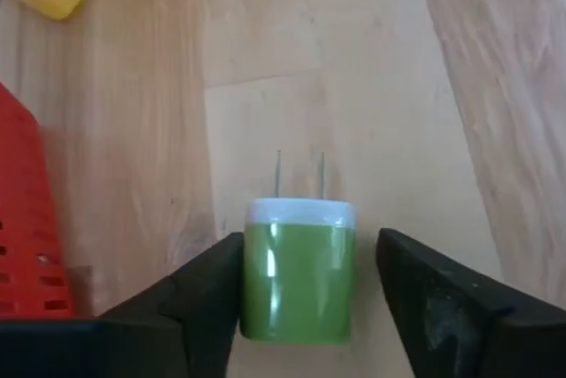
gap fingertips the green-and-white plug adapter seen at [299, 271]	2.6 centimeters
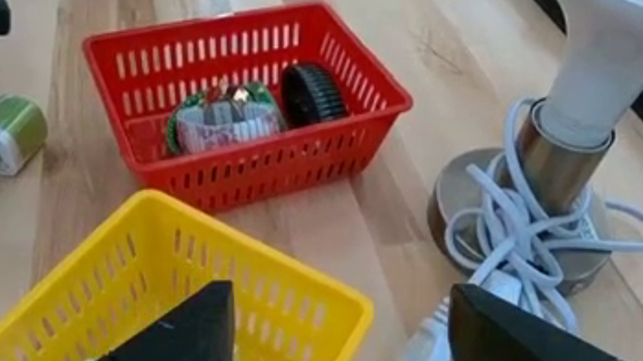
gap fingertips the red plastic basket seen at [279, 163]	20.7 centimeters
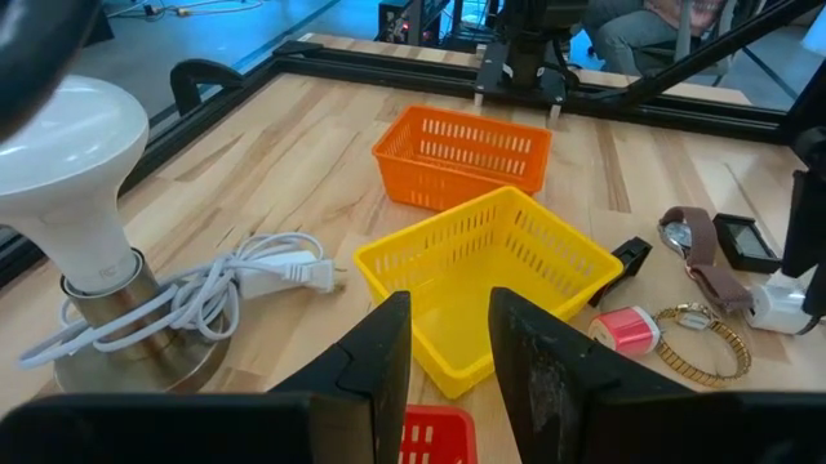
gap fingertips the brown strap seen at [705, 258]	34.3 centimeters
